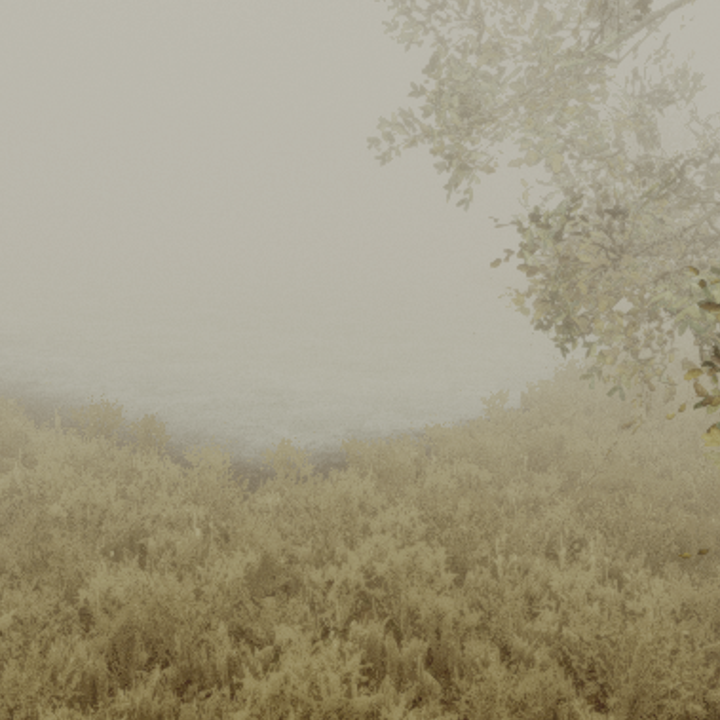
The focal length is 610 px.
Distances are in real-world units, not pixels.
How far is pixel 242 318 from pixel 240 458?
17201mm

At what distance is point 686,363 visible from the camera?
276 inches

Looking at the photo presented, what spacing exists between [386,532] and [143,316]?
20.1 m

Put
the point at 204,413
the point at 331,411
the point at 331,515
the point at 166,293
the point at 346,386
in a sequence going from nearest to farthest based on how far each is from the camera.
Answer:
the point at 331,515 < the point at 204,413 < the point at 331,411 < the point at 346,386 < the point at 166,293

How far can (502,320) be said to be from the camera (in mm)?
28050

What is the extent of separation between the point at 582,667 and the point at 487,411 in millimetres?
6800

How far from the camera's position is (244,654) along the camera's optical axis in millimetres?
4808

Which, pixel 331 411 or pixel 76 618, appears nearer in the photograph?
pixel 76 618

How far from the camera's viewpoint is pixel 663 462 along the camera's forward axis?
8.68 metres

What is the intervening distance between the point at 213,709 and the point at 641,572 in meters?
3.61

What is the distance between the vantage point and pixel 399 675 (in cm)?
455

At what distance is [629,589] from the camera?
17.9ft

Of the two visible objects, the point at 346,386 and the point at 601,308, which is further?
the point at 346,386

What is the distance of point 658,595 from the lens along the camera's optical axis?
507cm

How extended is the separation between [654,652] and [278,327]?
20.0 m

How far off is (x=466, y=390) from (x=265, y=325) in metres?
11.5

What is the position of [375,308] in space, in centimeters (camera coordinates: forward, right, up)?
(3201, 76, 286)

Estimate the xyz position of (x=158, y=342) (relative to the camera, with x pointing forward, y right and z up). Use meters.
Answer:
(17.91, -6.00, 0.59)

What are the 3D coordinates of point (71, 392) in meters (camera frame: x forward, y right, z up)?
(11.64, -5.57, -0.57)

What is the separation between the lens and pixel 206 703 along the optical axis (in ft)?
13.5

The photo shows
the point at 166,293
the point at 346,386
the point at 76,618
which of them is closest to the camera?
the point at 76,618

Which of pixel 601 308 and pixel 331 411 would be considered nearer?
pixel 601 308
